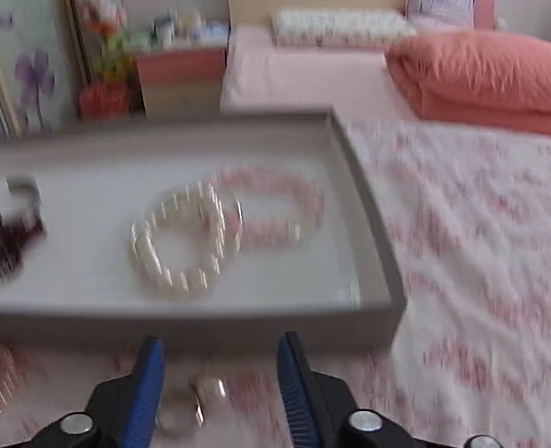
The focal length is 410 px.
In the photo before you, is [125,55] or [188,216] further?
[125,55]

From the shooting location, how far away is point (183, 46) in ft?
5.799

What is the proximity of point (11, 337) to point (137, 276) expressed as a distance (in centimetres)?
8.0

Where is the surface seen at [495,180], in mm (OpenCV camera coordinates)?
(185, -37, 305)

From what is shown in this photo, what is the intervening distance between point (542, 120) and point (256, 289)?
1.174m

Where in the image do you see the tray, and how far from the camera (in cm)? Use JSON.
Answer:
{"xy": [123, 322], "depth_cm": 15.8}

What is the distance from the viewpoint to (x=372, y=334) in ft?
0.561

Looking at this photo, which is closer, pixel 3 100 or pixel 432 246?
pixel 432 246

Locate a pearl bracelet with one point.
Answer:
(182, 244)

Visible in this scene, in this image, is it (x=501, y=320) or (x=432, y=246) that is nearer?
(x=501, y=320)

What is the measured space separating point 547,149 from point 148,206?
15.58 inches

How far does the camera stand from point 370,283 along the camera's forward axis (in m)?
0.209

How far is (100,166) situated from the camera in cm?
31.4

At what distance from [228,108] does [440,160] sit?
0.944m

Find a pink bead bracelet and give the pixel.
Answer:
(275, 209)

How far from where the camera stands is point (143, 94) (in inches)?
77.66

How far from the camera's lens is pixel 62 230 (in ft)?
0.825

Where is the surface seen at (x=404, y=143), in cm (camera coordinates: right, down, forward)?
(11.7, -7.2, 34.9)

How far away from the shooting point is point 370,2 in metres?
1.884

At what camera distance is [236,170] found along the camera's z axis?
0.288 meters
